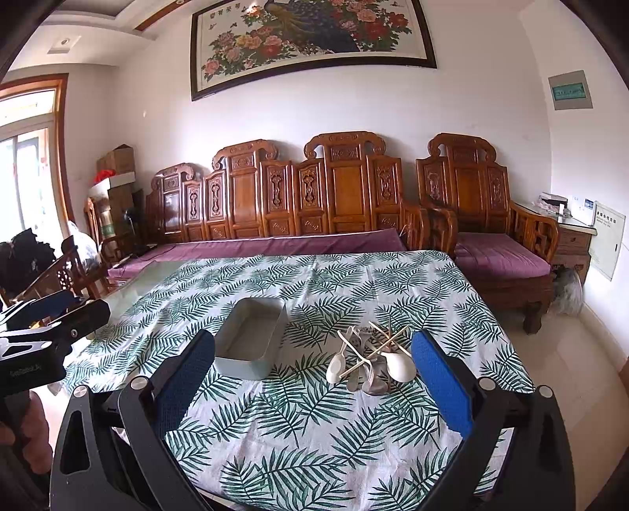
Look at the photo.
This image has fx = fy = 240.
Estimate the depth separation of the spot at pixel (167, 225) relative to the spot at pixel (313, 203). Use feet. About 0.9 feet
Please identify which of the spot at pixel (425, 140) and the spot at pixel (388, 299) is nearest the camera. The spot at pixel (388, 299)
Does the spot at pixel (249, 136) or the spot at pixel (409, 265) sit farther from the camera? The spot at pixel (249, 136)
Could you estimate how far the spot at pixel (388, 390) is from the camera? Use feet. About 1.2 feet
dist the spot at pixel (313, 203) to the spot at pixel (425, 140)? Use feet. About 2.8 feet
